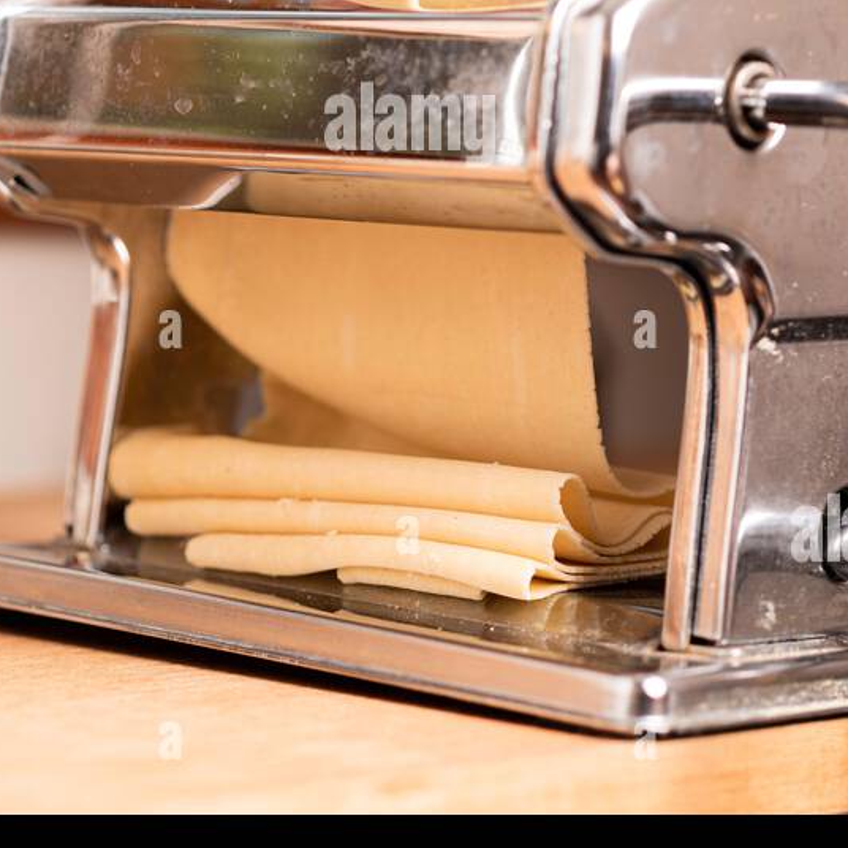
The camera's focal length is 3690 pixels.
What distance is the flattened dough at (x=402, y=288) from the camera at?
79.1 cm.
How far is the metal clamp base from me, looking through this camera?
72.8 cm.
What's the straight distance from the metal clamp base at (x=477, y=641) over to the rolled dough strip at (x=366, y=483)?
6.6 cm.
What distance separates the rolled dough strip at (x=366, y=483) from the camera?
78.4 cm.
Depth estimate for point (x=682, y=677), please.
70.0 cm.
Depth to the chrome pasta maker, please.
70.1 cm.
